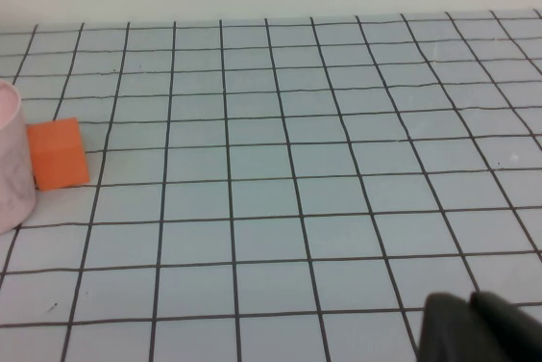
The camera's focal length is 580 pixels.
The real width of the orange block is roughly 3.5 cm.
